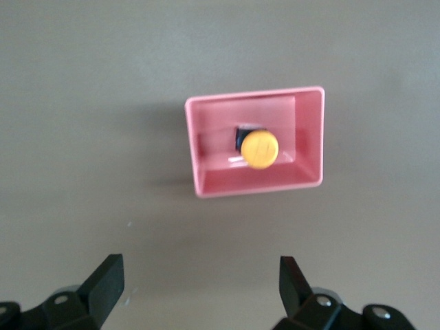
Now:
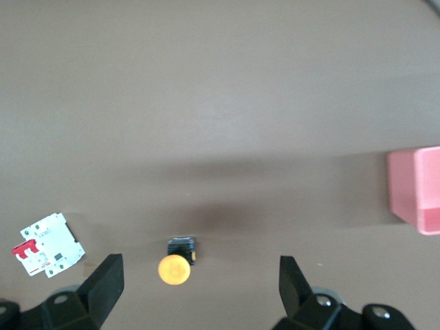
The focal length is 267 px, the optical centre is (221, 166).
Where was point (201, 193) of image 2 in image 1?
out of view
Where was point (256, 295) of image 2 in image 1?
[59, 259]
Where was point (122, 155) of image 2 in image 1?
out of view
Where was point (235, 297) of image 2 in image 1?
[36, 261]
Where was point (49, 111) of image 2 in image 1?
out of view
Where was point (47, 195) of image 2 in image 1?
out of view
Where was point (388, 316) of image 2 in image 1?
on the gripper
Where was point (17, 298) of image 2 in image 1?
out of view
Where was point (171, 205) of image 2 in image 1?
out of view
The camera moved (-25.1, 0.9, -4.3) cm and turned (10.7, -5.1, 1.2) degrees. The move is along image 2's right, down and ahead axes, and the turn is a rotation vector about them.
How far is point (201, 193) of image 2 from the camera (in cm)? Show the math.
In image 1: out of view, so can't triangulate
Depth ≈ 40.0 cm
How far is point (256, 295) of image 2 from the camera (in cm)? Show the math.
In image 1: (59, 259)
Lens distortion: small
With the camera's turn undone = (59, 259) rotated by (-10.7, 5.1, -1.2) degrees = (80, 316)
Parallax in x = 80 − 256 = -176 px
Pixels from centre = 80 − 221 = -141 px
Depth = (focal length × move right − pixels from centre × move ahead) ÷ parallax = (267 × (-25.1) − (-141) × (-4.3)) ÷ (-176) = (-6701.7 − 606.3) ÷ (-176) = -7308 ÷ (-176) = 41.5 cm
